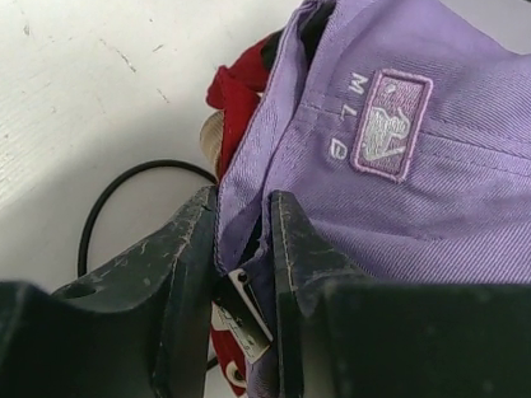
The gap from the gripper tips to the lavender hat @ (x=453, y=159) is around 6.0 cm.
